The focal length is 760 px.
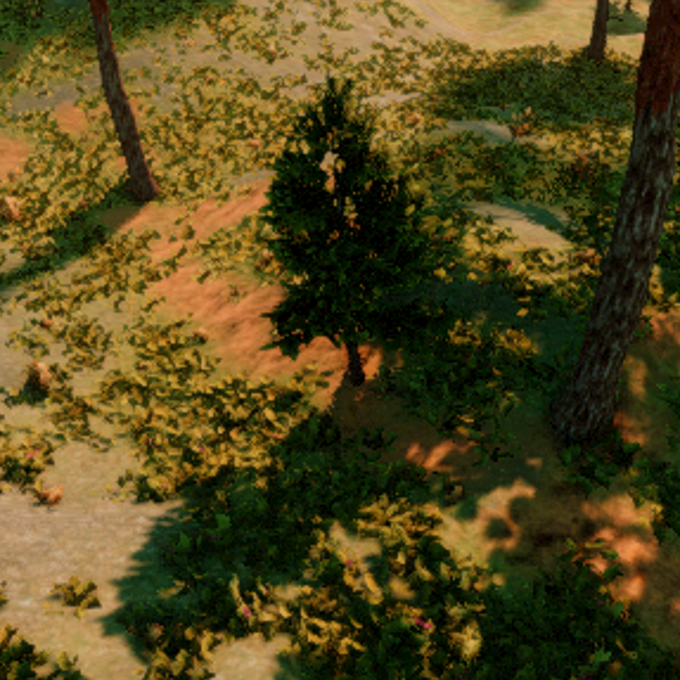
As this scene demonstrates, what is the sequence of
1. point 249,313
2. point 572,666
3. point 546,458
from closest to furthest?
1. point 572,666
2. point 546,458
3. point 249,313

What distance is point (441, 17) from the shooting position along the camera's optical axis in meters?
40.5

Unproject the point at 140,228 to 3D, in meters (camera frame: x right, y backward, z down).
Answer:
(-6.07, -22.11, -3.43)

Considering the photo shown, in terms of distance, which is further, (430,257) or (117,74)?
(117,74)

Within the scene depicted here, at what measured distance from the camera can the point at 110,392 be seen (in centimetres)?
1621

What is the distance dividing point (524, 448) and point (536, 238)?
496 cm

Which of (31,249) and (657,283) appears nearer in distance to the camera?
(657,283)

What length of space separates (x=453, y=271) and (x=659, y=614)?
683 cm

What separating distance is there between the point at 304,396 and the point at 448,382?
2.77m

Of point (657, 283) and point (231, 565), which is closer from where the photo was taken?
point (231, 565)

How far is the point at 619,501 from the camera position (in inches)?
477

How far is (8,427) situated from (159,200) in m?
10.3

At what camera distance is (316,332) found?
39.6 feet

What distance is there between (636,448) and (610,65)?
26557 millimetres

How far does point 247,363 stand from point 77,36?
17.8 metres

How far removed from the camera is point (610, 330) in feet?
36.2

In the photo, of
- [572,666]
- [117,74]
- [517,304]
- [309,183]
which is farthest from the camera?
[117,74]

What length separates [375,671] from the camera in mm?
9850

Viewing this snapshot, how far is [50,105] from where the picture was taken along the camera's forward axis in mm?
25204

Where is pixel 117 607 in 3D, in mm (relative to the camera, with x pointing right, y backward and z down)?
(-3052, -10486, 3518)

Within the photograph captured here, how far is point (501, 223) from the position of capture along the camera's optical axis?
16386 mm

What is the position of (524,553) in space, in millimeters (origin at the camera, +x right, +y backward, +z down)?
(2472, -11482, 2851)

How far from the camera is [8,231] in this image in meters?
21.5
